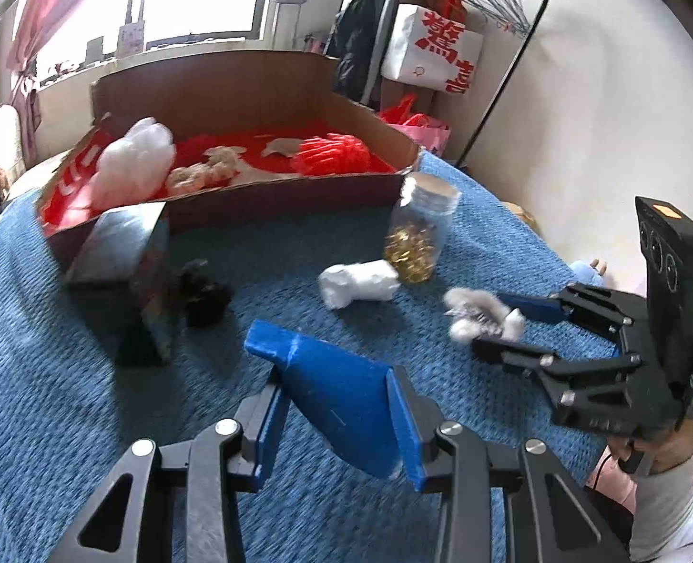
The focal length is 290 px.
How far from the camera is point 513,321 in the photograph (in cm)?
17.2

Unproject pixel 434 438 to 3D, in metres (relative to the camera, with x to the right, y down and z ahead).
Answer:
(0.025, 0.044, 0.071)

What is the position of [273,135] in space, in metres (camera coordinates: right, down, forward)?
(-0.113, -0.234, 0.413)

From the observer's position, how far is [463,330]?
162mm

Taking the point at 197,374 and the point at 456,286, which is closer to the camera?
the point at 197,374

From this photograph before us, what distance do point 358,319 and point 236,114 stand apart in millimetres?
384

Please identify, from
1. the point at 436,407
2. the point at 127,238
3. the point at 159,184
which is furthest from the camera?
the point at 159,184

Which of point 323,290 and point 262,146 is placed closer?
point 323,290

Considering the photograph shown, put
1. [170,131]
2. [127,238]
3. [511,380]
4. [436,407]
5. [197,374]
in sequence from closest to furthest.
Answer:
[436,407] < [127,238] < [197,374] < [511,380] < [170,131]

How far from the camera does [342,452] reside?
0.103 meters

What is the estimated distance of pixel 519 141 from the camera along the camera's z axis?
32.65 inches

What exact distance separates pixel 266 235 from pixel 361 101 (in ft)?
3.301

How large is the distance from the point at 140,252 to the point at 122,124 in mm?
363

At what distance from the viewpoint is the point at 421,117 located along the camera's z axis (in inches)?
32.97

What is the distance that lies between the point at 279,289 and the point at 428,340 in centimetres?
10.7

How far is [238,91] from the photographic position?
0.351m

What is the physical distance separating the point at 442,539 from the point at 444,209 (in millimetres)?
183

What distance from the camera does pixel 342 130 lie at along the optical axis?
389 millimetres

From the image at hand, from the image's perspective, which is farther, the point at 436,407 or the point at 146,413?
the point at 146,413

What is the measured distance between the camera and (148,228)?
12.2 cm

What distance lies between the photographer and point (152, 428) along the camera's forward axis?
0.366ft

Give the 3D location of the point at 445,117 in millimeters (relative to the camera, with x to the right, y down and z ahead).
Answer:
(430, -714, 1071)

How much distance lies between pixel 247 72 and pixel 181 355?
40.4 cm
